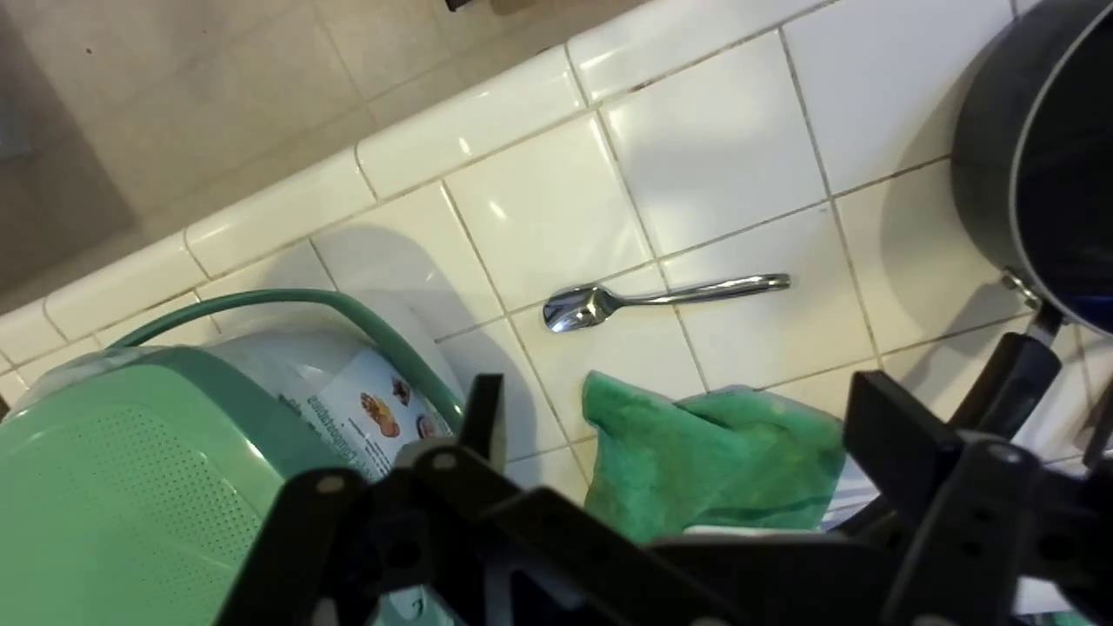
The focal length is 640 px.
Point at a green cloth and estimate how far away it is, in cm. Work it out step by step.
Position in the image: (720, 459)
Edge pixels: (598, 455), (836, 480)
Apparent size = sqrt((836 - 598)^2 + (480 - 455)^2) = 239 px
Real size ≈ 17.0 cm
Depth = focal length * real size / apparent size = 640 * 17.0 / 239 = 45.5 cm
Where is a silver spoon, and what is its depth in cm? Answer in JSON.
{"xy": [577, 309], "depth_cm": 44.1}
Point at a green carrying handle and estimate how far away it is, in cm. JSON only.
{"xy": [411, 366], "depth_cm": 39.0}
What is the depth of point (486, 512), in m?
0.095
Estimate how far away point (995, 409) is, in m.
0.307
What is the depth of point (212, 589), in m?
0.272
